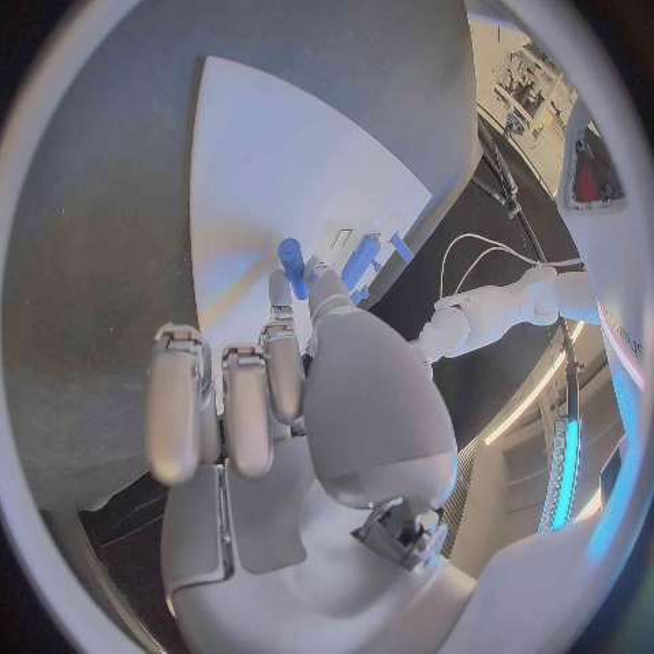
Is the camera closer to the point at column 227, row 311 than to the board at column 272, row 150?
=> No.
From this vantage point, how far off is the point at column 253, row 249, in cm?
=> About 11.0 centimetres.
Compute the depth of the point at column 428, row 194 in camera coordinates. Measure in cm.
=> Around 27.6 centimetres.
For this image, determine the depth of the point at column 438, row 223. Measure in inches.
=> Close to 23.9 inches.
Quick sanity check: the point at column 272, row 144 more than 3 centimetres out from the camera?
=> Yes.
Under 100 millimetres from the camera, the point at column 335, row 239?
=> No.
